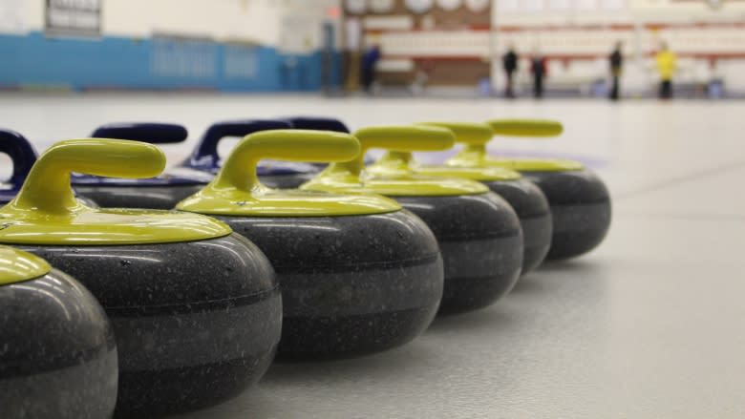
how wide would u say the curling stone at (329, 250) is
Probably around 0.25 metres.
